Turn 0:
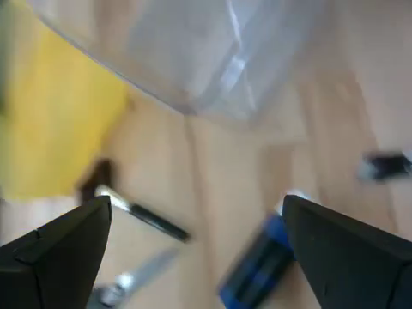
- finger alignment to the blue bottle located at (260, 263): Right 0.053 m / down 0.084 m
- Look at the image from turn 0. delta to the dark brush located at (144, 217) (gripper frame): Left 0.039 m / down 0.097 m / forward 0.146 m
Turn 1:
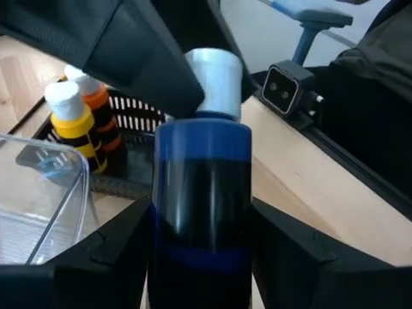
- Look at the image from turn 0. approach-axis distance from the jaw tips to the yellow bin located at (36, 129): 0.307 m
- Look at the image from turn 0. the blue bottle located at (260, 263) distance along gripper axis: 0.065 m
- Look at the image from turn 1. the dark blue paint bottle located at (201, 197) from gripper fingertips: 0.029 m
